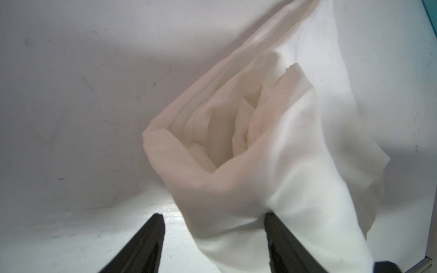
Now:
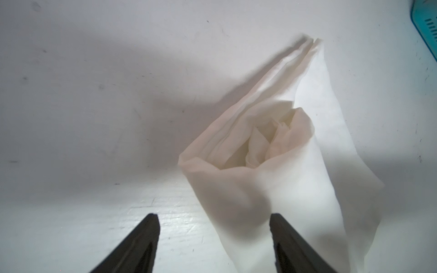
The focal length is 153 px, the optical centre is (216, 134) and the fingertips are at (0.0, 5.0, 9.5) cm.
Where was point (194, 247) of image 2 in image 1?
[172, 253]
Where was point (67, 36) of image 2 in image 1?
out of view
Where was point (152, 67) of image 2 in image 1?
[107, 19]
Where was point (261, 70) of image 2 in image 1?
[256, 22]
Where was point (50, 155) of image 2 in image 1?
out of view
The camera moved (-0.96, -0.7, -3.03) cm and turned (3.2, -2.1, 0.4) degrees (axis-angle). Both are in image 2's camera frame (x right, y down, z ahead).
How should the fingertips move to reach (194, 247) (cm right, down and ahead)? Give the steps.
In image 1: (172, 253)
Lens distortion: small
Without the rotation = (172, 253) rotated by (-3.2, 2.1, -0.4) degrees = (177, 266)
Shift in y = 266 - 247 = 19 px
Pixels from centre = 266 - 134 = 132 px
Depth = (focal length * move down - pixels from centre * move ahead) / shift = (153 * (-0.7) - 132 * (-3.03)) / 19 = (-107.1 - (-399.96)) / 19 = 292.86 / 19 = 15.4 cm
Right of the camera ~ -2.2 cm
Down from the camera ~ 10.7 cm
From the fingertips = (right, down, depth) - fingertips = (-2.2, 10.7, 15.4) - (0.0, 5.0, 9.5) = (-2.2, 5.7, 5.9) cm
Between the fingers? no
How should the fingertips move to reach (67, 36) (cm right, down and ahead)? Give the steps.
In image 1: out of view, so can't triangulate
Depth ~ 11.0 cm
Right of the camera ~ -10.8 cm
Down from the camera ~ -6.6 cm
From the fingertips = (right, down, depth) - fingertips = (-10.8, -6.6, 11.0) - (0.0, 5.0, 9.5) = (-10.8, -11.6, 1.5) cm
Between the fingers? no
